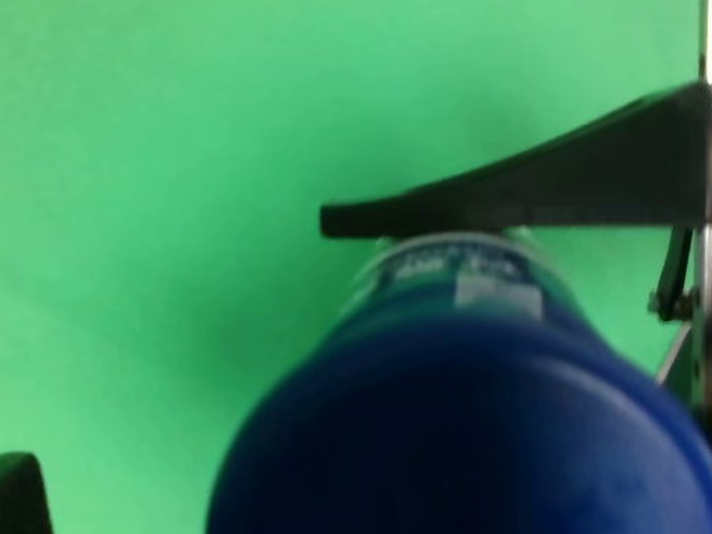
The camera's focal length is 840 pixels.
(1) Which of these two is further from the camera: pixel (409, 174), pixel (132, 438)? Reply in plain English.
Solution: As for pixel (409, 174) and pixel (132, 438), the farther away is pixel (409, 174).
(2) Find the distance between pixel (409, 174) and pixel (92, 417). Give it in m. No need to be exact. Reply in plain English.
Solution: The vector from pixel (409, 174) to pixel (92, 417) has a length of 0.19 meters.
(3) Does the gap between the lens and pixel (223, 321) exceed 0.2 meters? True or false?
Solution: true
